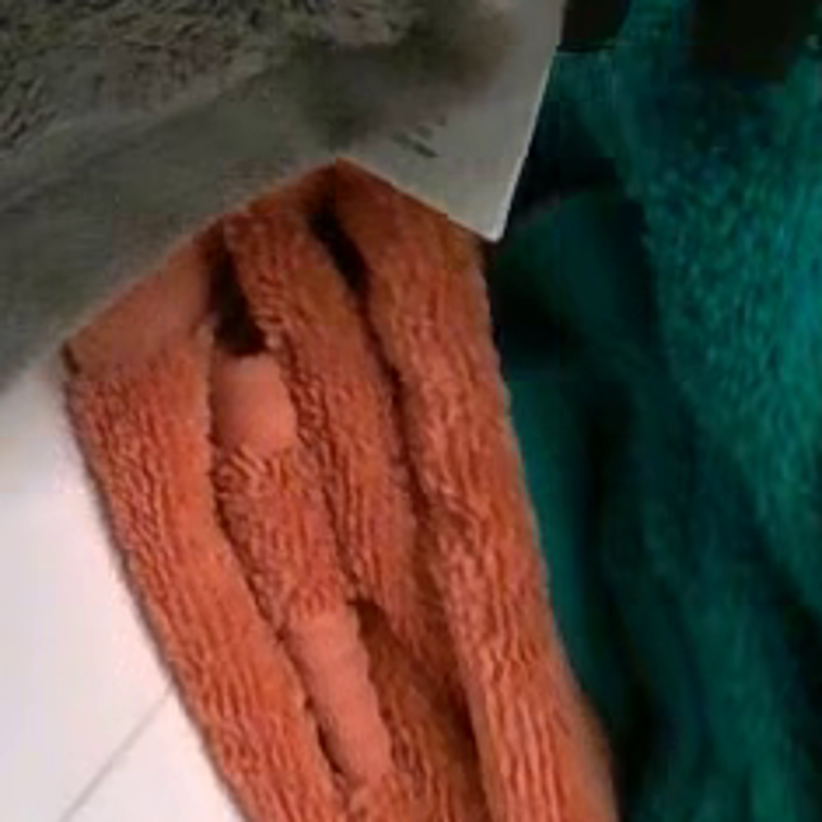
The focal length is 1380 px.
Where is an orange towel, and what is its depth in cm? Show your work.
Pixel: (285, 400)
Edge pixels: (205, 733), (558, 646)
Span in the image = sqrt((558 - 205)^2 + (733 - 646)^2) = 364 px
Physical span: about 5.9 cm
Distance from the camera = focal length * physical span / span in the image = 1380 * 5.9 / 364 = 22.4 cm
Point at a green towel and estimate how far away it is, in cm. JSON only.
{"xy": [743, 278], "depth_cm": 17.0}
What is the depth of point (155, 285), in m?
0.211
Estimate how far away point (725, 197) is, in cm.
16.9
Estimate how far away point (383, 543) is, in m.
0.223
